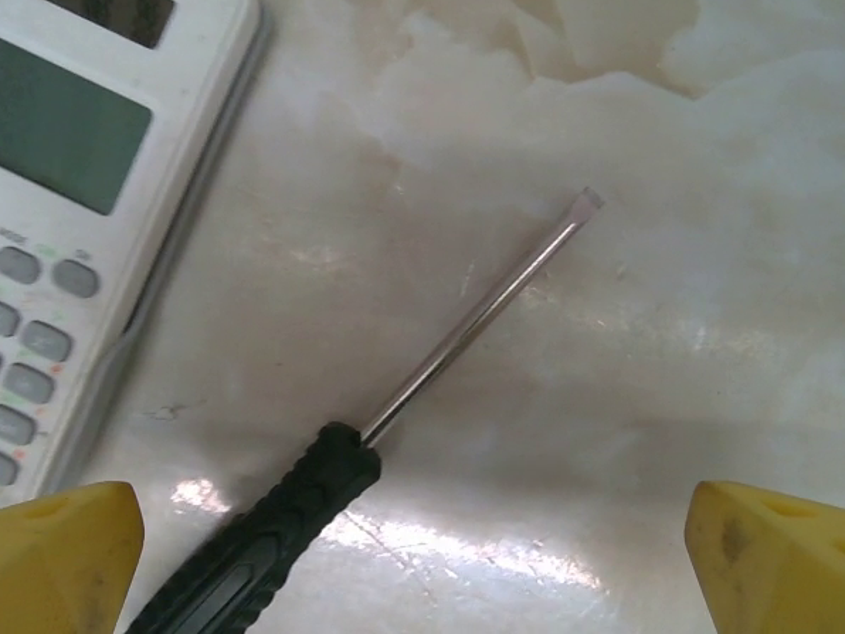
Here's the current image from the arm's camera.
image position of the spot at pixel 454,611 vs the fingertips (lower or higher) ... lower
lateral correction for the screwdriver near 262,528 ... left 3 cm
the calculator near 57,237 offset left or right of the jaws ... left 7 cm
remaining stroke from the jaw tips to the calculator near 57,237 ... 4 cm
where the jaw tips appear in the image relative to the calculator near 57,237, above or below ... below
